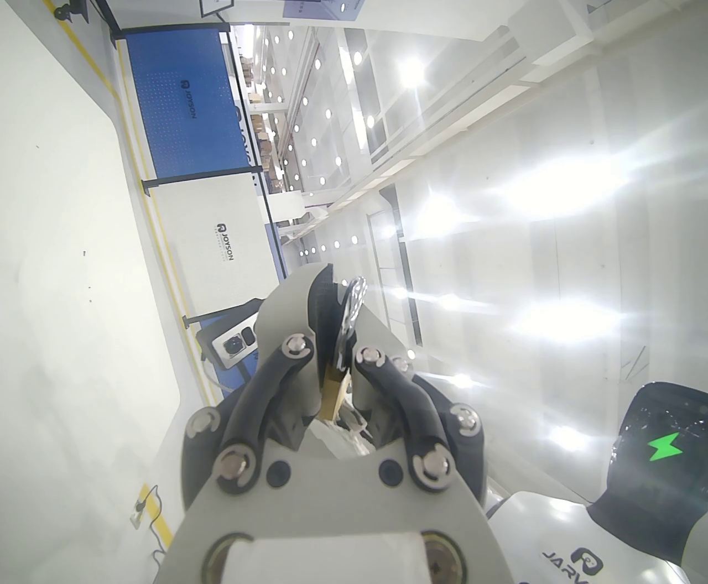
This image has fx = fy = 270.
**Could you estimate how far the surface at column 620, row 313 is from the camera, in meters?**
2.89m

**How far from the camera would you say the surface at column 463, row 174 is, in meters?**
4.15m

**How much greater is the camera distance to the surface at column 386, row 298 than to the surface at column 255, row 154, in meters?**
3.70m

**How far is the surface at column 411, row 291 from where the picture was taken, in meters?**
5.79m

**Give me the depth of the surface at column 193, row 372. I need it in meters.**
2.95m

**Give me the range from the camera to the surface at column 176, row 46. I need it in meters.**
2.45m

